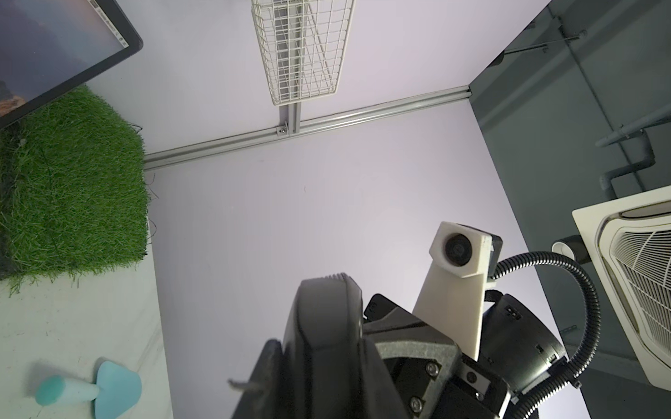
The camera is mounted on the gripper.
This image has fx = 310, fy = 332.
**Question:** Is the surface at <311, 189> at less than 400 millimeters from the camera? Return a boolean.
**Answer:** False

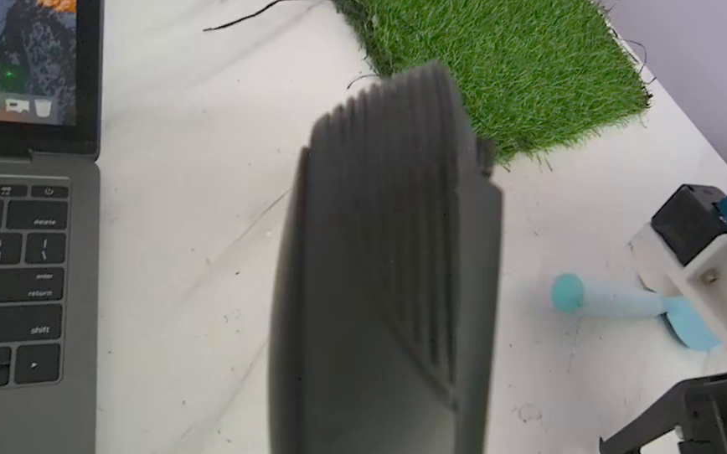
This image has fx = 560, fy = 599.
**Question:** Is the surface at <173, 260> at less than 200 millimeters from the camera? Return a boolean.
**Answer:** False

